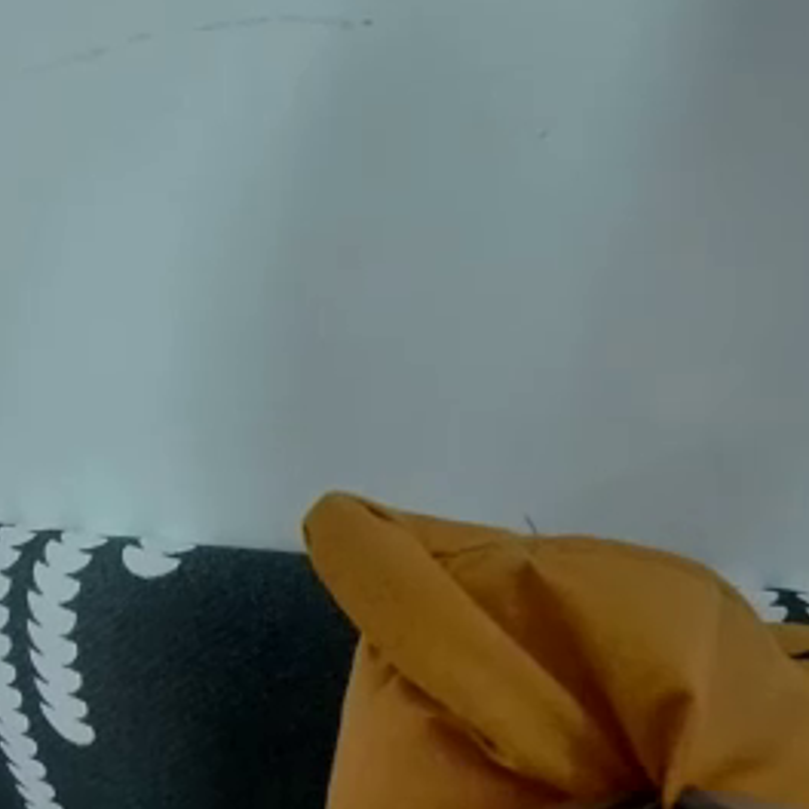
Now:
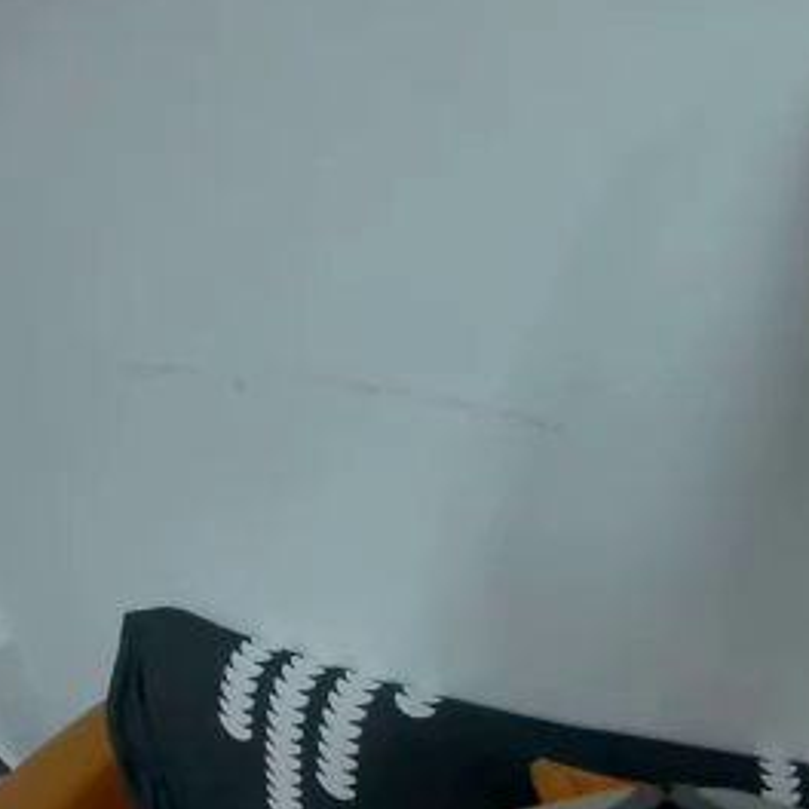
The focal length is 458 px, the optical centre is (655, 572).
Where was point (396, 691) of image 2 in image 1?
[127, 544]
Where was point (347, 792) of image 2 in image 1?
[83, 730]
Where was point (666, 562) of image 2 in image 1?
[562, 230]
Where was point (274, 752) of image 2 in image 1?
out of view
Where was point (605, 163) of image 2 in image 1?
out of view
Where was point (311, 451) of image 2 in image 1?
out of view
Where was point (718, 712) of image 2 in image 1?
[661, 517]
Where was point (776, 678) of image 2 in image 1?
[748, 455]
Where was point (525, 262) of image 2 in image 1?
out of view
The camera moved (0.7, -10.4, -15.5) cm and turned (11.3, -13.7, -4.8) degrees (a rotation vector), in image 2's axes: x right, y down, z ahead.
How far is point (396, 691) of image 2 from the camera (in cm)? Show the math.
Same point in image 1: (127, 544)
Lens distortion: too large to triangulate
Depth ≈ 36.6 cm
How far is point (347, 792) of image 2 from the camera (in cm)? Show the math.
Same point in image 1: (83, 730)
Lens distortion: too large to triangulate
Depth ≈ 34.2 cm
